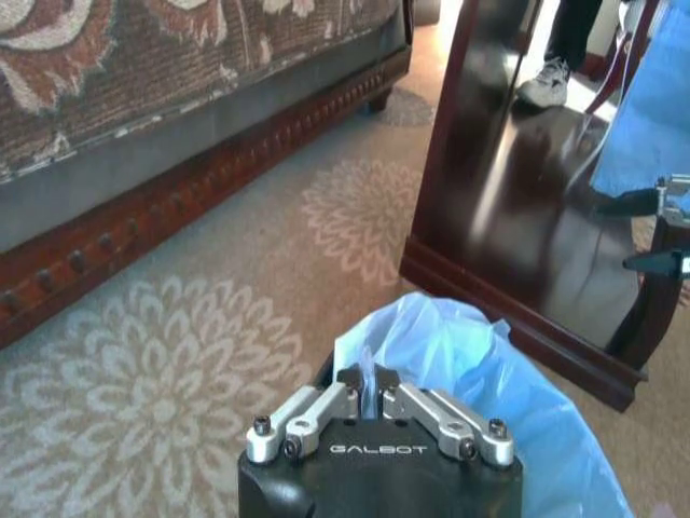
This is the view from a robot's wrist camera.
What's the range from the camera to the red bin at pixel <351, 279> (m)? no red bin in this image
Where in the image do you see any bag, and how far from the camera (in m)? <507, 399>, 0.29 m
